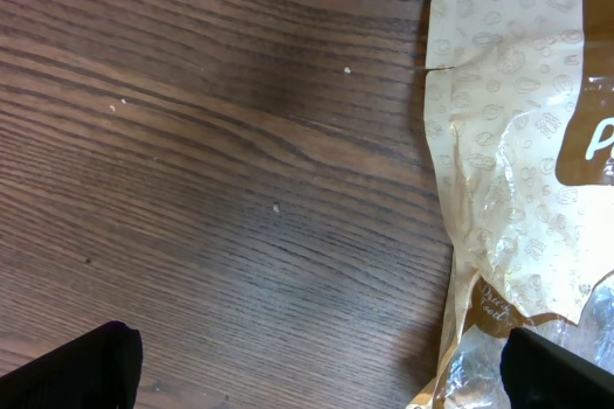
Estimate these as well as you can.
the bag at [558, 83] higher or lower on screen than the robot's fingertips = Higher.
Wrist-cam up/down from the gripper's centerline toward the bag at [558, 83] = Up.
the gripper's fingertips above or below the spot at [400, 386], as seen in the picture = Above.
